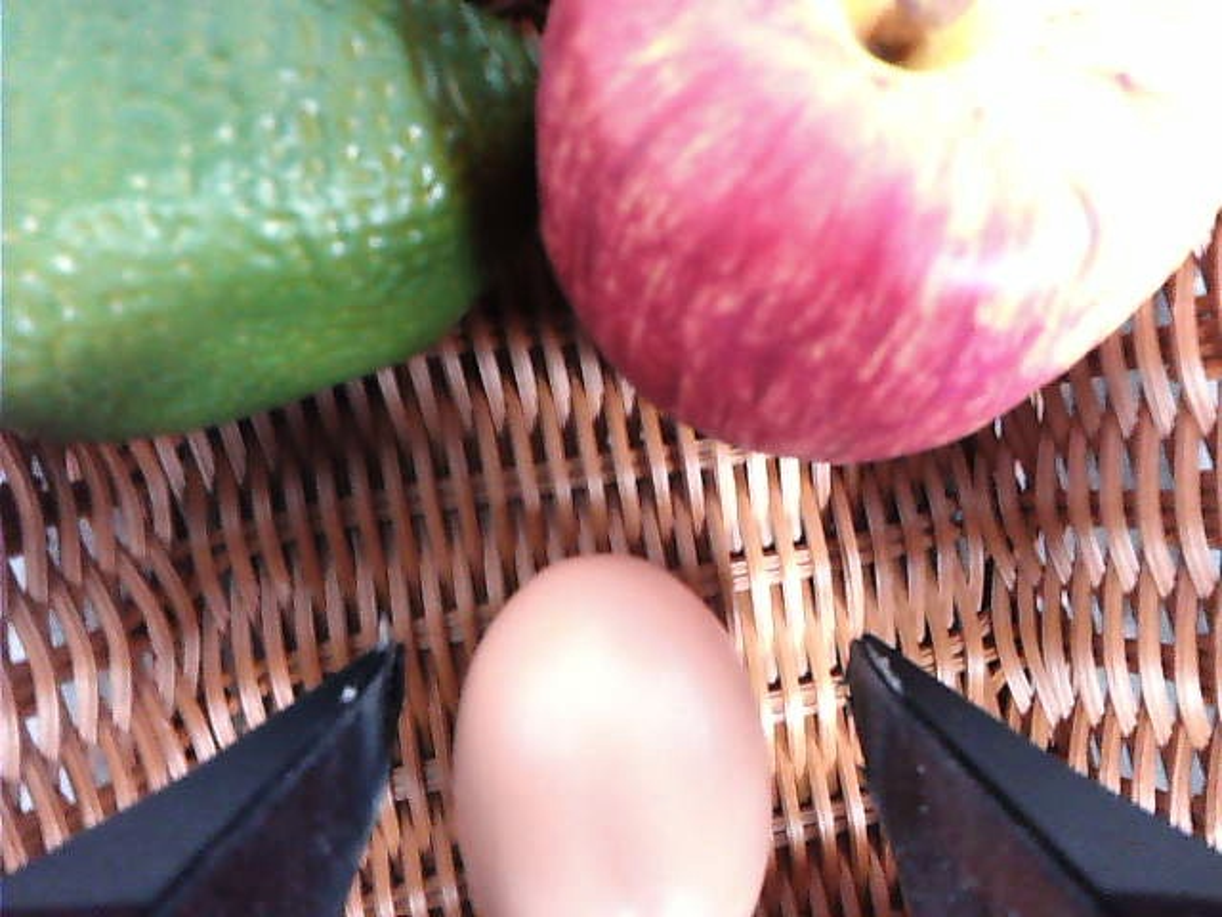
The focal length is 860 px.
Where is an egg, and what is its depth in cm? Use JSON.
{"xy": [606, 746], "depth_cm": 10.3}
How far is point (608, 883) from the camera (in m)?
0.104
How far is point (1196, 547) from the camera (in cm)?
11.1
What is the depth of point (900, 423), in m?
0.082
